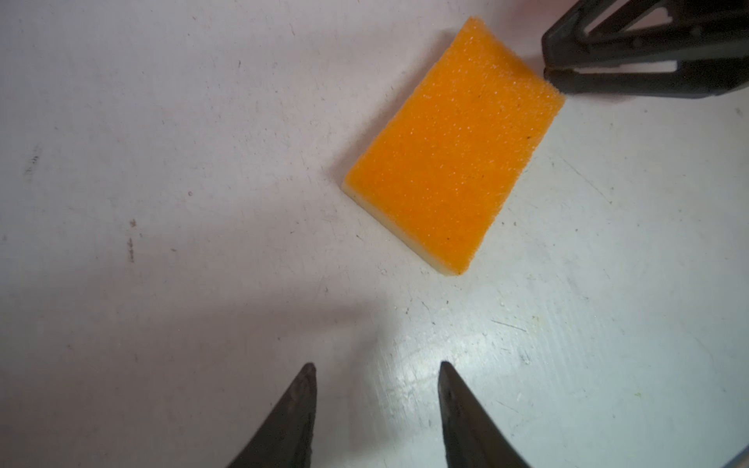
To reach the orange sponge near <435, 174>, the hand has to go right.
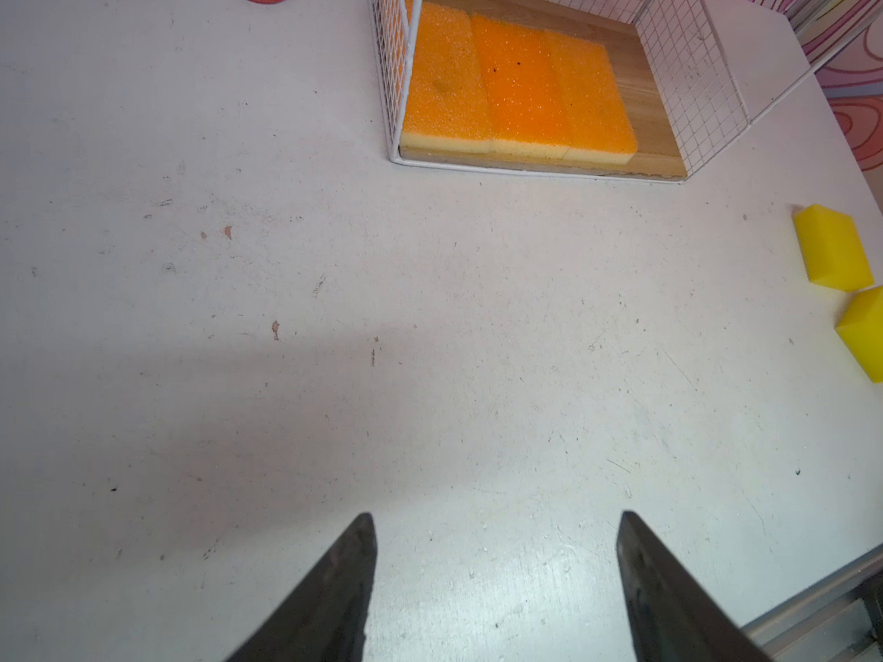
To reach the orange sponge near <531, 132>, the hand has to go right.
